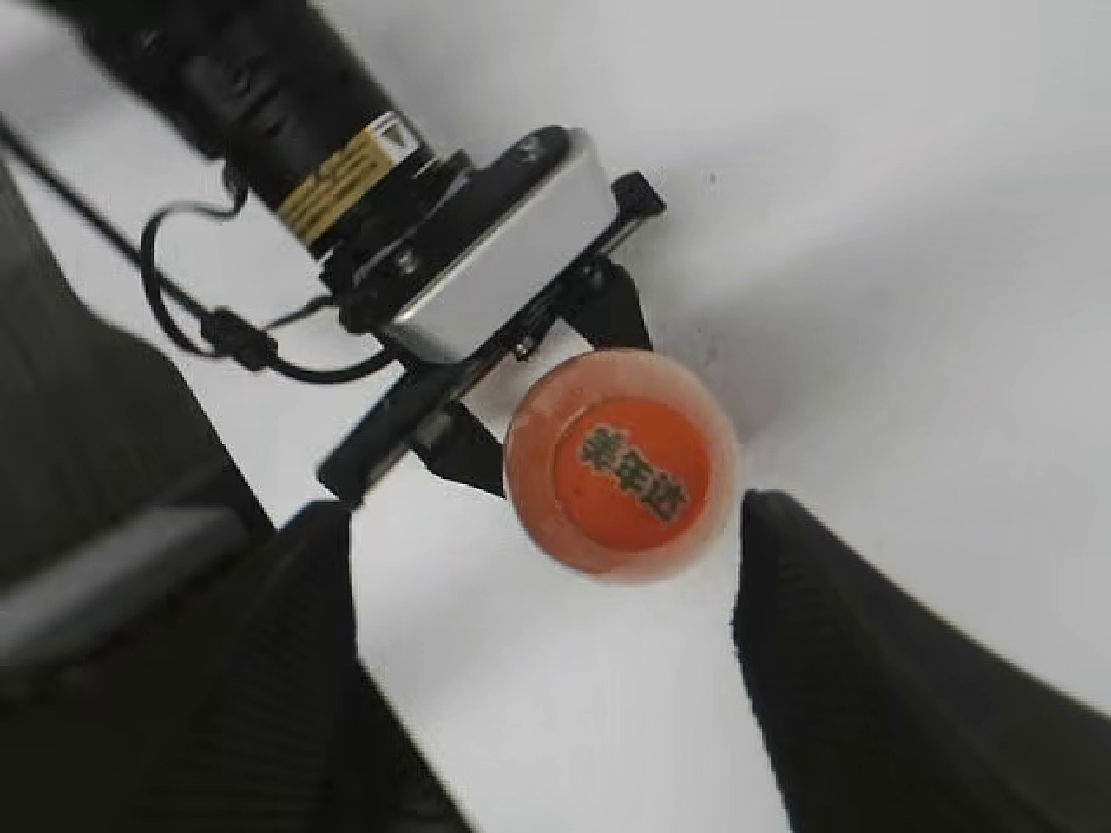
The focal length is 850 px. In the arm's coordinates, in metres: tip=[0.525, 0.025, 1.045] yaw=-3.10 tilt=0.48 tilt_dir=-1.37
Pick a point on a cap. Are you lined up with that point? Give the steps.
Cap: pixel (625, 459)
Where the gripper would land: (565, 527)
Gap right in the image ≈ 0.013 m
Gap up in the image ≈ 0.013 m
Image right, in the arm's axes = (cos(yaw), sin(yaw)) = (cos(-3.10), sin(-3.10)) = (-0.999, -0.042)
Image up, in the arm's axes = (-sin(yaw), cos(yaw)) = (0.042, -0.999)
Move = gap right × image right + gap up × image up = 0.013 × (-0.999, -0.042) + 0.013 × (0.042, -0.999) = (-0.012, -0.014) m
New position = tip + move = (0.525, 0.025) + (-0.012, -0.014) = (0.513, 0.011) m
Length of the move = √((-0.012)² + (-0.014)²) = 0.018 m
Lined up (within 0.02 m)? 0.018 < 0.02, so yes
